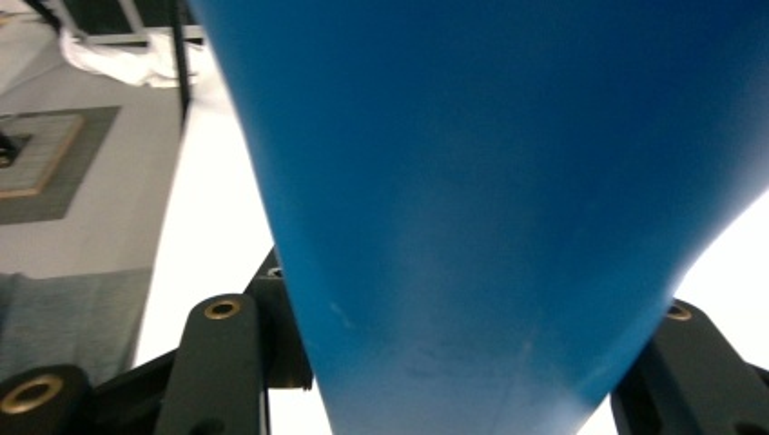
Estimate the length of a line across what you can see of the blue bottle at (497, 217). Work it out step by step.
Actual span ≈ 5.5 cm
Opposite edges: (269, 217), (735, 217)
Span in the image = 735 - 269 = 466 px
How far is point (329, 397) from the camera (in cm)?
7.7
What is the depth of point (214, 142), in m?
0.34
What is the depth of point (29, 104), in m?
1.50
